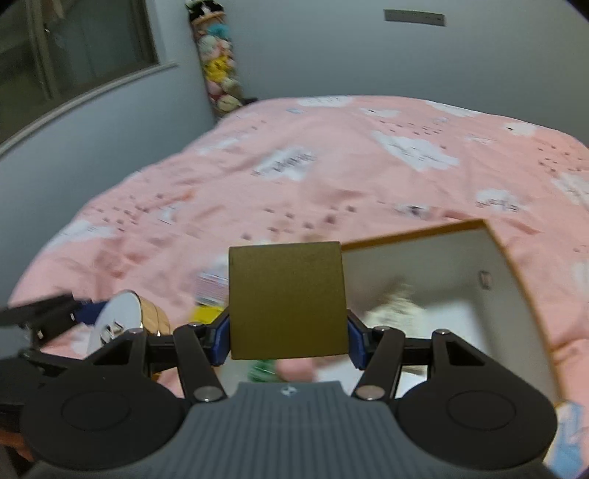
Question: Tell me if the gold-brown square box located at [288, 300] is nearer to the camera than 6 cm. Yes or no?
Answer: no

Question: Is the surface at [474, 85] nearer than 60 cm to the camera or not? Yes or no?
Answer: no

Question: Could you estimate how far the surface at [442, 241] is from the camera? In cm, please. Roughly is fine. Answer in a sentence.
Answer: The camera is separated from the surface at [442, 241] by 27 cm.

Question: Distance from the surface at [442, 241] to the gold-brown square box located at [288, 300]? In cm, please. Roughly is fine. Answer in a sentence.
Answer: The straight-line distance between the gold-brown square box located at [288, 300] and the surface at [442, 241] is 23 cm.

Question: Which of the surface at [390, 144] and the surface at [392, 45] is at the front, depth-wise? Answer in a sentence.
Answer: In the depth comparison of the surface at [390, 144] and the surface at [392, 45], the closer one is the surface at [390, 144].

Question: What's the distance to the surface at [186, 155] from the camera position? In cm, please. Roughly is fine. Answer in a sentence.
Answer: From the lens, the surface at [186, 155] is about 80 cm away.

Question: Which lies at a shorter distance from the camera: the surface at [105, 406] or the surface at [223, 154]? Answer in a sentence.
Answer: Between the surface at [223, 154] and the surface at [105, 406], the nearer to the camera turns out to be the surface at [105, 406].

